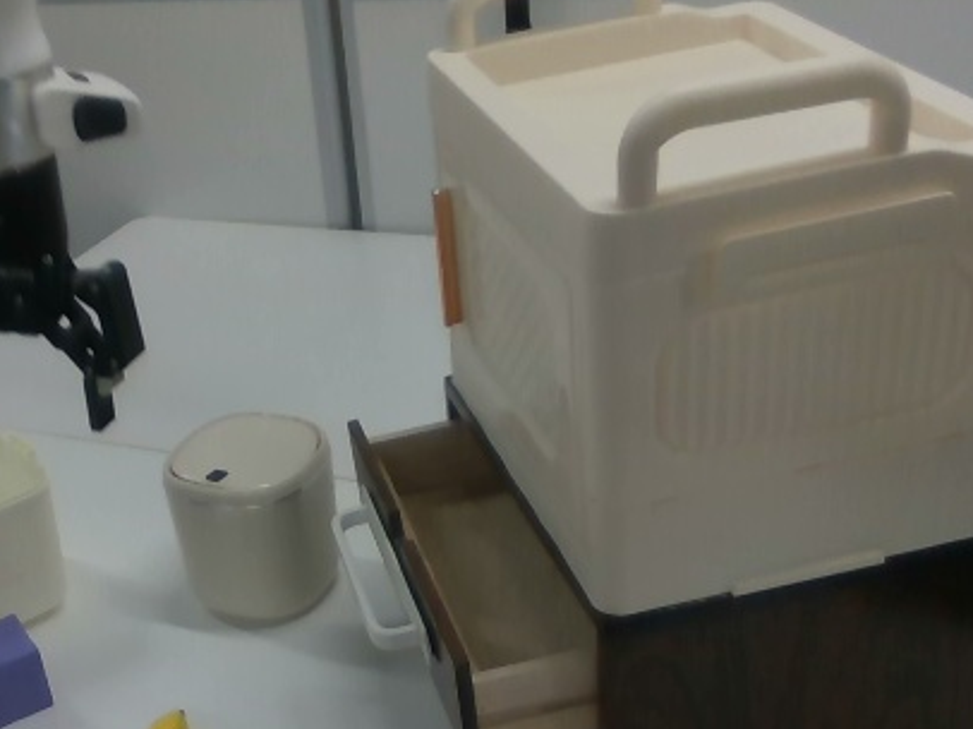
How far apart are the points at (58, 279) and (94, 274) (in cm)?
2.5
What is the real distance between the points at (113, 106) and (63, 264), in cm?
9.6
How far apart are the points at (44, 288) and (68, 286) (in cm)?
1.5
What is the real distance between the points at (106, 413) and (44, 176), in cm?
14.8
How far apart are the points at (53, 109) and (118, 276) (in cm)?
10.2
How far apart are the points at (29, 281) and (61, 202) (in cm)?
5.0
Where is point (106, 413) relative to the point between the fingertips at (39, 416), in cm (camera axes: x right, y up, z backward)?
4.7, -0.1, 2.9
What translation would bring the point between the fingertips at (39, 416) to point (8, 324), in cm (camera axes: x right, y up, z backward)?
-1.1, 5.1, 4.3
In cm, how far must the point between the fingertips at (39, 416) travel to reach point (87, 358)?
7.1
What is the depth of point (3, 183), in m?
0.815
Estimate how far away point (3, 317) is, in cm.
87.7
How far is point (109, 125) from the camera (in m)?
0.823
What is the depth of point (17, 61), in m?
0.779
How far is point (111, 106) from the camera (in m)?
0.818
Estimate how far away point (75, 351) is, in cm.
87.0
